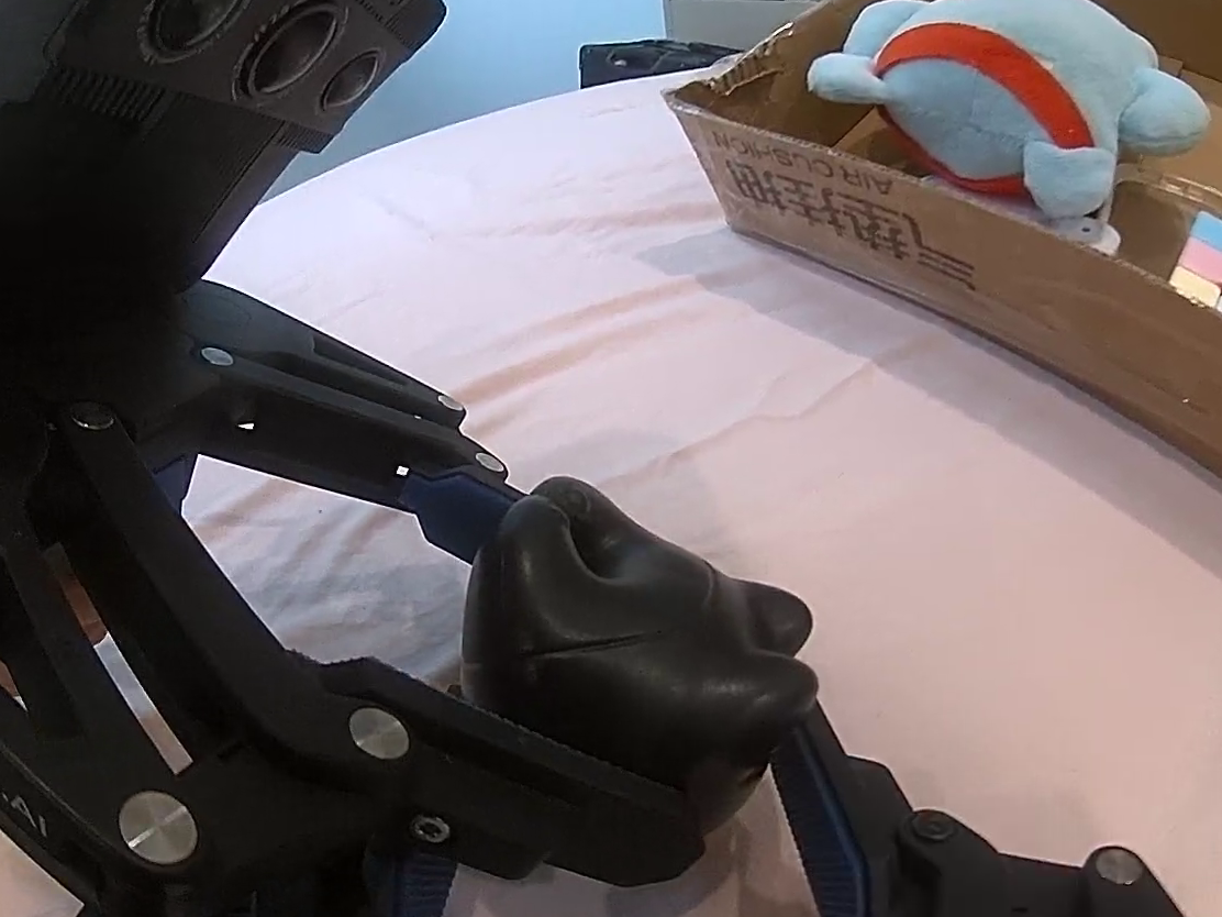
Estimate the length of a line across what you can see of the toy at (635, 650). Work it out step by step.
Physical size ≈ 5.1 cm
Edge pixels: (474, 561), (784, 733)
Apparent size = √((784 - 474)² + (733 - 561)²) = 355 px
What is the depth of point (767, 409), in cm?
22.7
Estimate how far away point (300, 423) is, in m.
0.12
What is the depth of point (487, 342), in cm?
28.2
